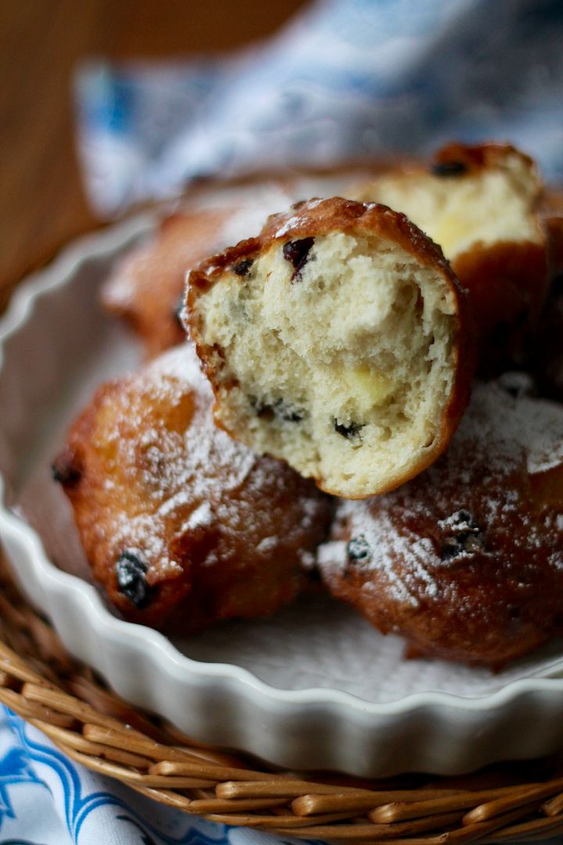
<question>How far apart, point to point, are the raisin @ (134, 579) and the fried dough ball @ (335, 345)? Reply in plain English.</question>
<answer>Straight-line distance, the raisin @ (134, 579) to the fried dough ball @ (335, 345): 2.7 inches.</answer>
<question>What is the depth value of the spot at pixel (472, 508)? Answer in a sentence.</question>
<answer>The estimated depth of the spot at pixel (472, 508) from the camera is 11.8 inches.</answer>
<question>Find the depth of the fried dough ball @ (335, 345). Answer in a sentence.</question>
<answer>The fried dough ball @ (335, 345) has a depth from the camera of 11.1 inches.</answer>
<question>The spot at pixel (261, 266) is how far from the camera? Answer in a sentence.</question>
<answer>Seen from the camera, the spot at pixel (261, 266) lies at a depth of 11.2 inches.</answer>
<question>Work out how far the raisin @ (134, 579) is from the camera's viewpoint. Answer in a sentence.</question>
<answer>The camera's distance to the raisin @ (134, 579) comes out to 11.9 inches.</answer>
